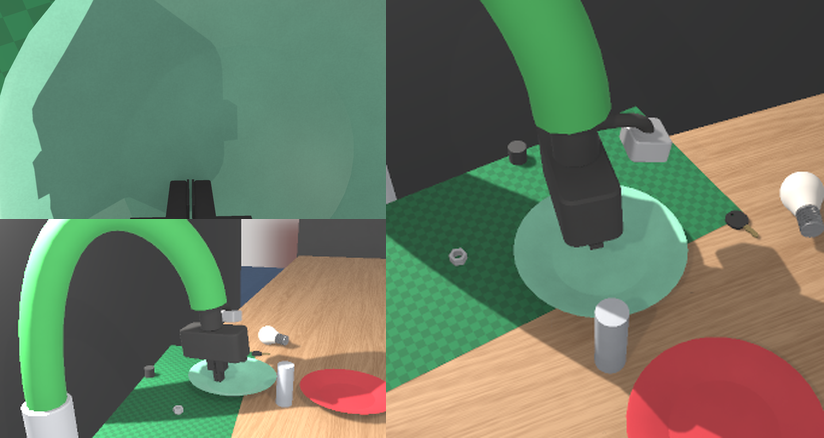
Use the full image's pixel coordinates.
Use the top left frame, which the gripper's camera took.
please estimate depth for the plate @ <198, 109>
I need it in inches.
4.4 in.
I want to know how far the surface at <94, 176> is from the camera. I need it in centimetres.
10.8 cm.
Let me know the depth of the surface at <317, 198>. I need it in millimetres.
127 mm.
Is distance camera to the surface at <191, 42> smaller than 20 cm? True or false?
True.
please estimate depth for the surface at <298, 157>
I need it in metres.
0.122 m.
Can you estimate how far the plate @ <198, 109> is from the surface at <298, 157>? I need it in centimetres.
5.0 cm.
